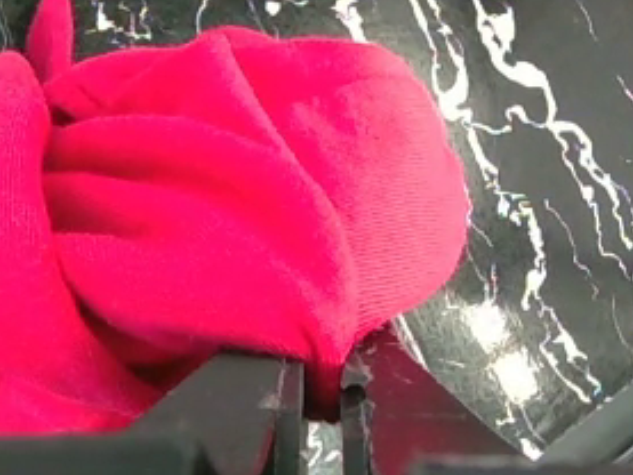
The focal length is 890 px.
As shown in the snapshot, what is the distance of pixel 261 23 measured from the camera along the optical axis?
39.6 cm

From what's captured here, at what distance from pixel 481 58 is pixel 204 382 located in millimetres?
372

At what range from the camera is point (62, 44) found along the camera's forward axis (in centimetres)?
35.4

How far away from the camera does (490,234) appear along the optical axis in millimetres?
442

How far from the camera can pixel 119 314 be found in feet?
0.40

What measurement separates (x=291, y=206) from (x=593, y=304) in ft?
1.24

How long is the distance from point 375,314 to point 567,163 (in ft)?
1.18

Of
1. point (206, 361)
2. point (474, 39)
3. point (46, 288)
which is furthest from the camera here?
point (474, 39)

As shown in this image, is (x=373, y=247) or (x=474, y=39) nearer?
(x=373, y=247)

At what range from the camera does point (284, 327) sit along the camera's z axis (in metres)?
0.11

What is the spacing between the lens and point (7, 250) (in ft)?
0.42

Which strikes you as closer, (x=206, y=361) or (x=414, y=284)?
(x=206, y=361)

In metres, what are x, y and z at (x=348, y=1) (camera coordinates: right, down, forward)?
(0.015, -0.111, 0.413)

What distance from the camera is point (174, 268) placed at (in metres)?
0.12

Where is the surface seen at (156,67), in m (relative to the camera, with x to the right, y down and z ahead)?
(-0.027, -0.029, 0.150)

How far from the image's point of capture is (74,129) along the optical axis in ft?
0.47

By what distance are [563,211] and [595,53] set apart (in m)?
0.09

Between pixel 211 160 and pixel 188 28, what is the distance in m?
0.27

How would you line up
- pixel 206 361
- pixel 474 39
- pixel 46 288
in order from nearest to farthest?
1. pixel 206 361
2. pixel 46 288
3. pixel 474 39

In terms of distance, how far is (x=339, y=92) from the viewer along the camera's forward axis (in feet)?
0.47

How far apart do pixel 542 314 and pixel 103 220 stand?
0.36 meters

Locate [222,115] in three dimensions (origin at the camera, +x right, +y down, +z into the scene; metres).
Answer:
(-0.014, -0.019, 0.136)

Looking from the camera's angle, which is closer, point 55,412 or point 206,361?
point 206,361
